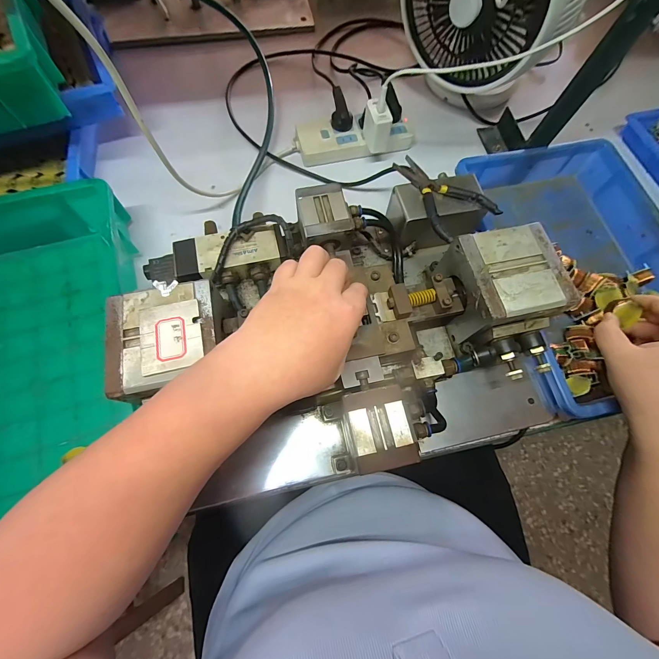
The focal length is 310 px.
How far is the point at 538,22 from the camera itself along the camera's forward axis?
1.248ft

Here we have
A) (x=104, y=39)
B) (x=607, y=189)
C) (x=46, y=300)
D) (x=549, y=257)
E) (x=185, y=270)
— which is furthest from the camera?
(x=104, y=39)

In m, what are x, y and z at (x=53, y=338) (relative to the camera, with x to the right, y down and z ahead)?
(-0.351, 0.012, 0.391)

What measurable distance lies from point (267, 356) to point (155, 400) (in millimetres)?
76

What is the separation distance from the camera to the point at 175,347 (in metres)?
0.255

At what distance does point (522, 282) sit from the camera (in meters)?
0.292

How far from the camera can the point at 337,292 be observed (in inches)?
9.61

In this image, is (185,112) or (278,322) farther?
(185,112)

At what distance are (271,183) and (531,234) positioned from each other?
0.378 meters

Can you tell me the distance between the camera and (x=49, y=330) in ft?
1.297

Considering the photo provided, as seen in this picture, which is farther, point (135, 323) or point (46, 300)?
point (46, 300)

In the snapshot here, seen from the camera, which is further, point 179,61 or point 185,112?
point 179,61

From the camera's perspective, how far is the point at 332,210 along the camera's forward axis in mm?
333

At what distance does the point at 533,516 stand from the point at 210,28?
5.030 ft

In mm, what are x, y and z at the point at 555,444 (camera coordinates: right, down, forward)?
(767, 391, 1047)

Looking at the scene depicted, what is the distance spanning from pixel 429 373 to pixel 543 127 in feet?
1.396

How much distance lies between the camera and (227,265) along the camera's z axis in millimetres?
359

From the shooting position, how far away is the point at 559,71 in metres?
0.587

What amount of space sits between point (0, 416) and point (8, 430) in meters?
0.020

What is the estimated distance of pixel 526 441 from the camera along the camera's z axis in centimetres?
104.4

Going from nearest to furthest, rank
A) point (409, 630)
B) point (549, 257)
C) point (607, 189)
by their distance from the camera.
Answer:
1. point (409, 630)
2. point (549, 257)
3. point (607, 189)

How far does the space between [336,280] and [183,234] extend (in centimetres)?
31.9

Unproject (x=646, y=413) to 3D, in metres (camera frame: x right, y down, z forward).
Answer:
(0.299, 0.080, 0.291)
